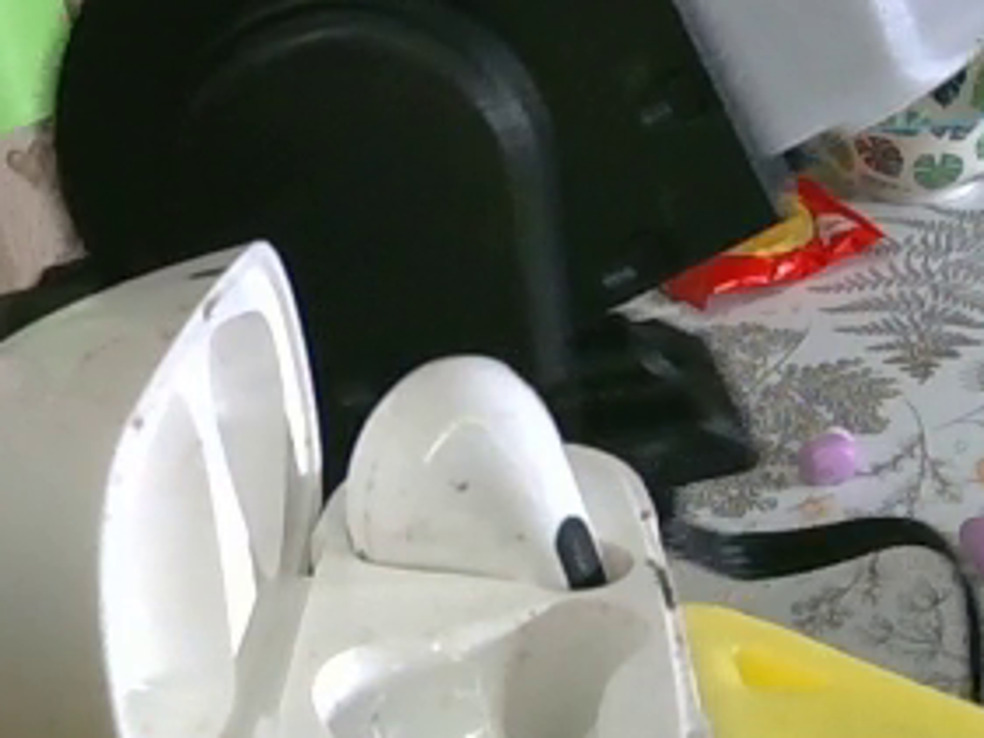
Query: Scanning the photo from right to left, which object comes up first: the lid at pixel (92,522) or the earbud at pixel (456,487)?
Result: the earbud
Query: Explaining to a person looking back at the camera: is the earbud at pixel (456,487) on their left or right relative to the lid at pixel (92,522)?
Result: left
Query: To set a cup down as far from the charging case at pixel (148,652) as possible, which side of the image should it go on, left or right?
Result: right
